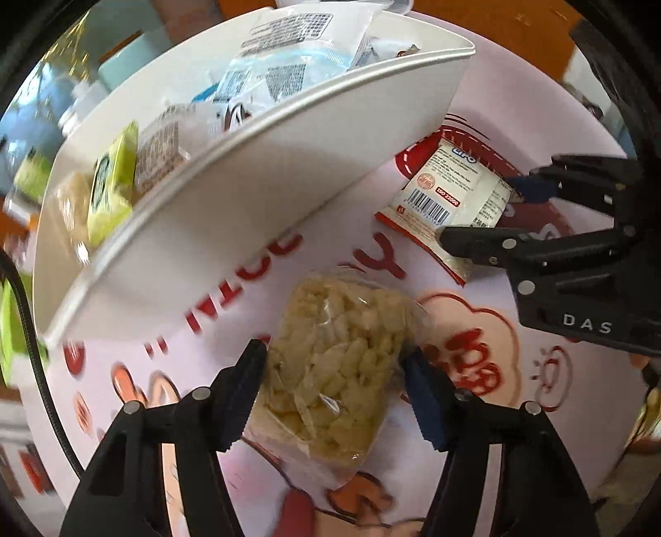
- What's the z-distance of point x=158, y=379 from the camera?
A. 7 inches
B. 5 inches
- B
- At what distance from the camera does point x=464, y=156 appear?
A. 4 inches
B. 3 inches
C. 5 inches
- C
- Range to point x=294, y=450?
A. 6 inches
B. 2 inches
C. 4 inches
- C
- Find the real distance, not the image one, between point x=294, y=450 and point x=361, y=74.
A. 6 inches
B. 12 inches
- A
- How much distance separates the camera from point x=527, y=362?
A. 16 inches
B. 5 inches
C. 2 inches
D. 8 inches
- B
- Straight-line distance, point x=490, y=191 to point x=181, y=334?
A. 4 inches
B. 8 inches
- B
